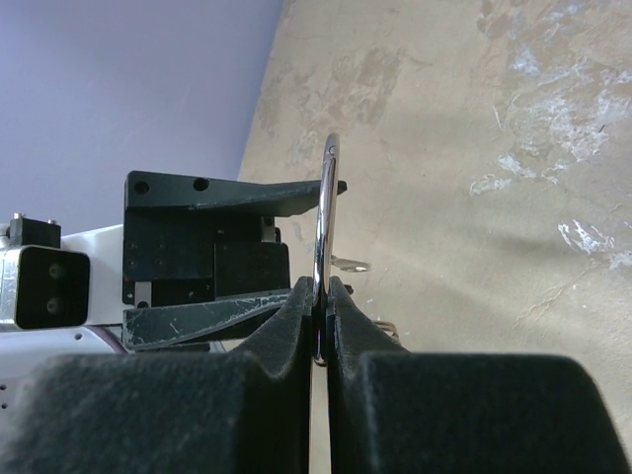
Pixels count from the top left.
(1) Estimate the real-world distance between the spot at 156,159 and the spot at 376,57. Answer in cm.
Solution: 46.2 cm.
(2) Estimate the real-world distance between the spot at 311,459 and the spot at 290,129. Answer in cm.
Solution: 43.4 cm.
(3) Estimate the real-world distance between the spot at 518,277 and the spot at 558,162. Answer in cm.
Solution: 7.7 cm.
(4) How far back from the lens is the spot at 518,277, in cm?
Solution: 25.2 cm.
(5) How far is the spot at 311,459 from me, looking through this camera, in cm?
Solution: 40.9 cm.
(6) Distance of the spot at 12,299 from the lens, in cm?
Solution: 17.8 cm.
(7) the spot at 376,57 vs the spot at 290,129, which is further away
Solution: The spot at 290,129.
